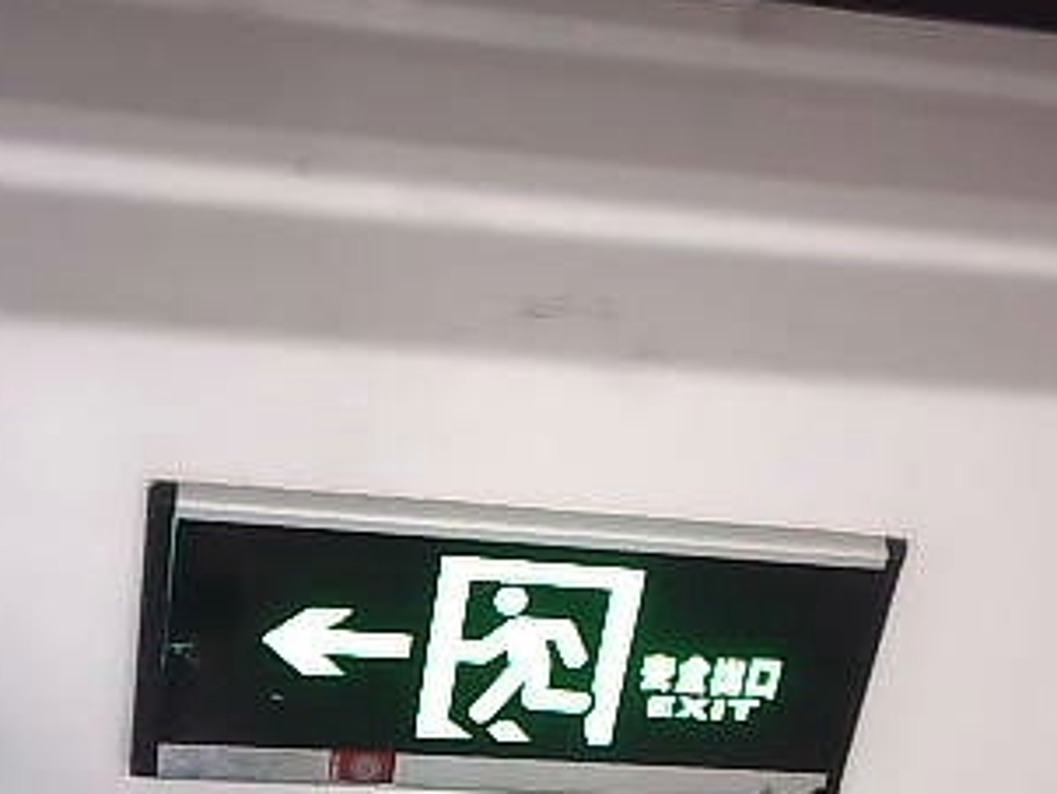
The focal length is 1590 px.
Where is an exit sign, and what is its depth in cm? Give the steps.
Pixel: (334, 641)
Edge pixels: (144, 628), (867, 682)
Apparent size = sqrt((867 - 144)^2 + (682 - 628)^2) = 725 px
Real size: about 38.3 cm
Distance from the camera = focal length * real size / apparent size = 1590 * 38.3 / 725 = 84.0 cm
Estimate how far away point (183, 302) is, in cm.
70.8
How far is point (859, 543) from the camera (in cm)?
82.3
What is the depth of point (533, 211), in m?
0.714
